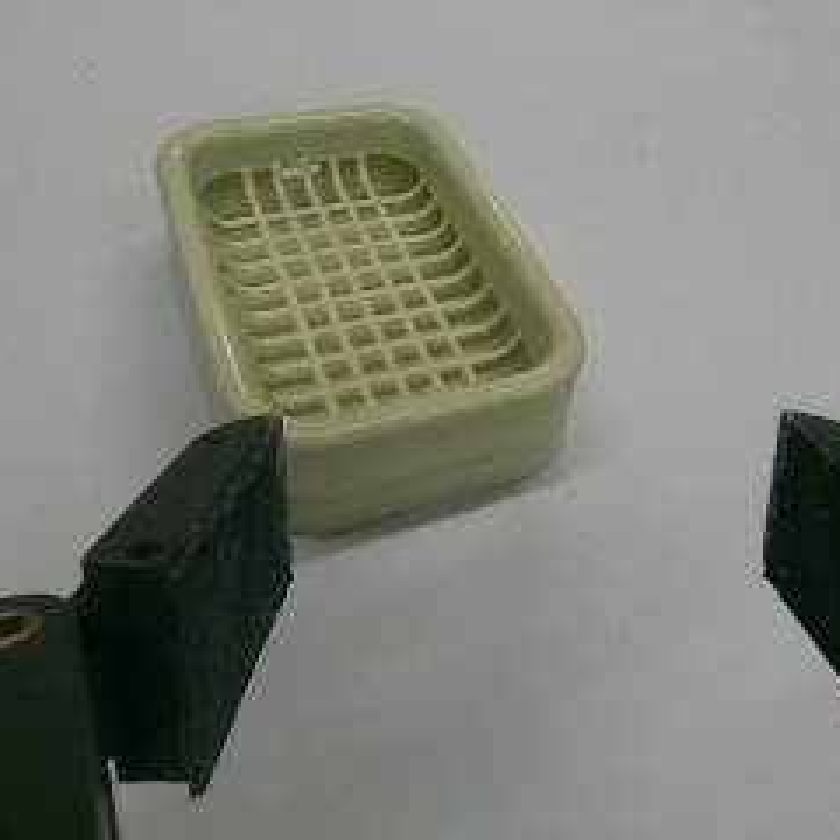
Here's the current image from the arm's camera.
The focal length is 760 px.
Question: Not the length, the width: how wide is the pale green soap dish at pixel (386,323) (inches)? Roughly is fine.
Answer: roughly 3 inches

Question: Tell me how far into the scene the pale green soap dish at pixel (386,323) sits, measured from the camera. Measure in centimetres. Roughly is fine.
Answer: roughly 20 centimetres

